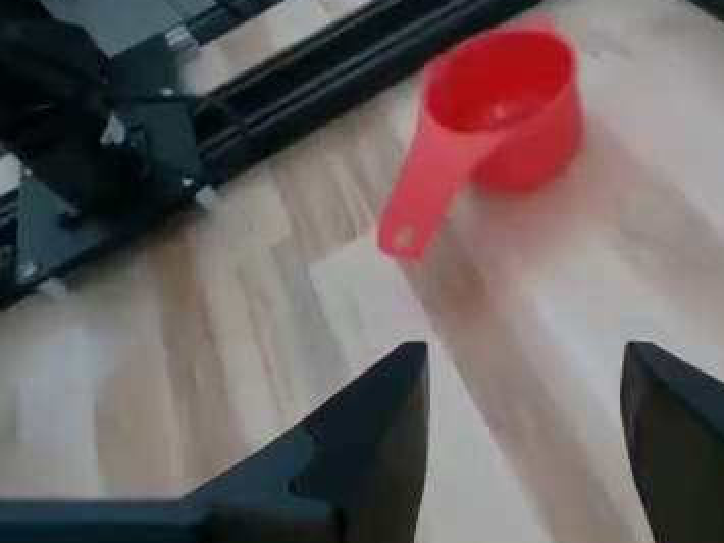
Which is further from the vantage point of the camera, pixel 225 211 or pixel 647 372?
pixel 225 211

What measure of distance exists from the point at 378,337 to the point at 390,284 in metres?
0.03

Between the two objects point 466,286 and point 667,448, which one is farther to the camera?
point 466,286

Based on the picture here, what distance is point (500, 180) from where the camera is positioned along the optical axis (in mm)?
319

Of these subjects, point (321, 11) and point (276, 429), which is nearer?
point (276, 429)

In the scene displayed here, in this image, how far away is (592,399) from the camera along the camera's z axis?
249mm

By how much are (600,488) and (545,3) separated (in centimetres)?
31.5

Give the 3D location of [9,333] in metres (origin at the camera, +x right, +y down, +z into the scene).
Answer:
(-0.205, 0.036, 0.420)

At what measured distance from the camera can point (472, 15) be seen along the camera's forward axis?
41.4 centimetres

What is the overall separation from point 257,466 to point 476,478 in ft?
0.66

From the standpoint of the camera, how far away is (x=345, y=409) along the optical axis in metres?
0.08

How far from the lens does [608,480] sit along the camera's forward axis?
23.0 centimetres

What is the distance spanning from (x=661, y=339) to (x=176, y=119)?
33.4 cm

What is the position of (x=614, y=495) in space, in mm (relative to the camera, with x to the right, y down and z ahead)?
(90, 80, 226)

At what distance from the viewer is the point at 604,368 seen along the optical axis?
10.01 inches

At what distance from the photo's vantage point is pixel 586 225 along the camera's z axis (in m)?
0.30

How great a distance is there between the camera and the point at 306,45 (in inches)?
18.07
